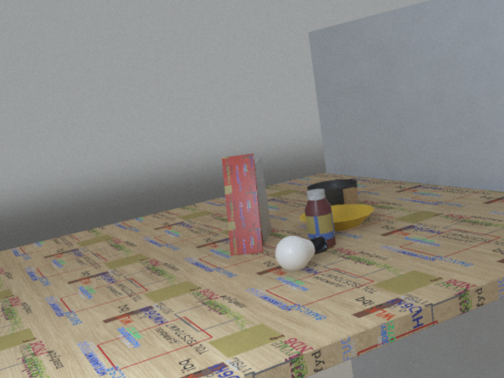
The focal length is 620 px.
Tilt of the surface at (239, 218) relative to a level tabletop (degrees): 73
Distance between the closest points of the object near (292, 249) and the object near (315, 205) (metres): 0.055
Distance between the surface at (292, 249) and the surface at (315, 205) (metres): 0.138
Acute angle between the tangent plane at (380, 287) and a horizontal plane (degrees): 0
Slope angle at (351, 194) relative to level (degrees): 90
